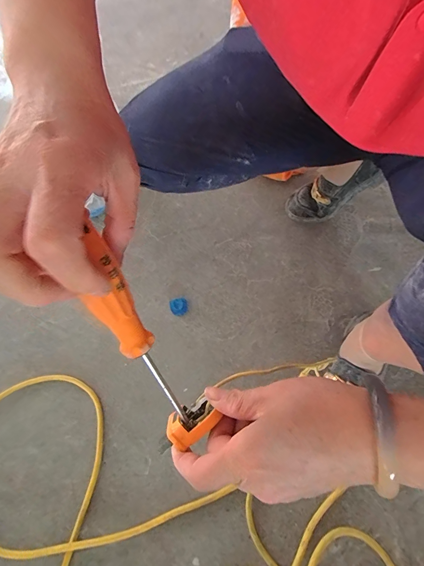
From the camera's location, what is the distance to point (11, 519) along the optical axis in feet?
1.55

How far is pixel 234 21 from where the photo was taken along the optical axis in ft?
1.99

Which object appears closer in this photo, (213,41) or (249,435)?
(249,435)

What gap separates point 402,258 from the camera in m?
0.62

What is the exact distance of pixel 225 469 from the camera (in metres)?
0.19

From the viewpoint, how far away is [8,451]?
508 millimetres

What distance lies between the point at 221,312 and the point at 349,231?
12.94 inches

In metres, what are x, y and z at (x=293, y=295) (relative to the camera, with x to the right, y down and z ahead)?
(0.159, 0.025, 0.598)

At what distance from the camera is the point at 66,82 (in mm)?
164

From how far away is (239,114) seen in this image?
1.381 ft

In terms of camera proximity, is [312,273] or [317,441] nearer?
[317,441]

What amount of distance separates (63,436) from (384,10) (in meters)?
0.62

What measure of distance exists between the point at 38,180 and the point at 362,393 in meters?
0.20

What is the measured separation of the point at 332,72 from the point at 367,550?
563 mm

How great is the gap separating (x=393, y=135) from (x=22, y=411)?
0.64 meters

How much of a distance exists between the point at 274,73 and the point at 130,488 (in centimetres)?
63.5

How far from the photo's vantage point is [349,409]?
0.17m

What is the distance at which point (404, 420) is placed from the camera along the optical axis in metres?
0.17

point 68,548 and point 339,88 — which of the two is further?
point 68,548

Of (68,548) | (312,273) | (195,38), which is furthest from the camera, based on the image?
(195,38)

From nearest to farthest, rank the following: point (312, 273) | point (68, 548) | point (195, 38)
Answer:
1. point (68, 548)
2. point (312, 273)
3. point (195, 38)

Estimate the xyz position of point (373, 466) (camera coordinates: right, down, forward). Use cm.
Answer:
(8.8, 10.0, 16.8)

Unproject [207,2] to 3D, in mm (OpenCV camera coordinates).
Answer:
(-18, -1086, 1189)
